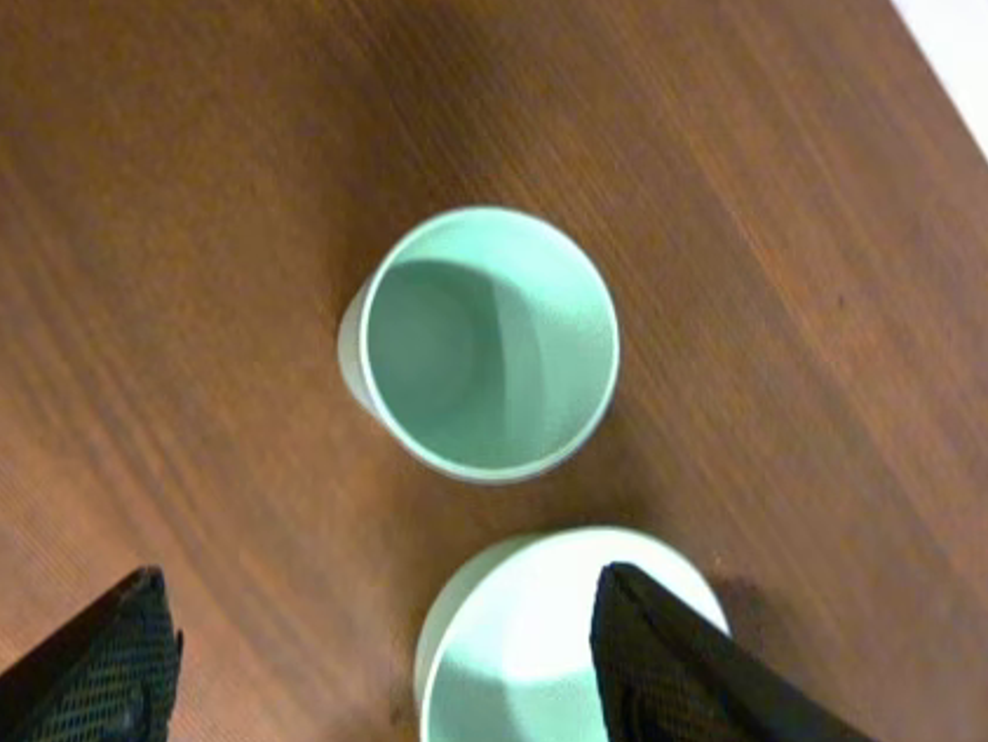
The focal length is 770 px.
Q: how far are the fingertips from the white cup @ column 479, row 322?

0.203 m

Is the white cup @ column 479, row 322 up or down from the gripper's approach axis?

down

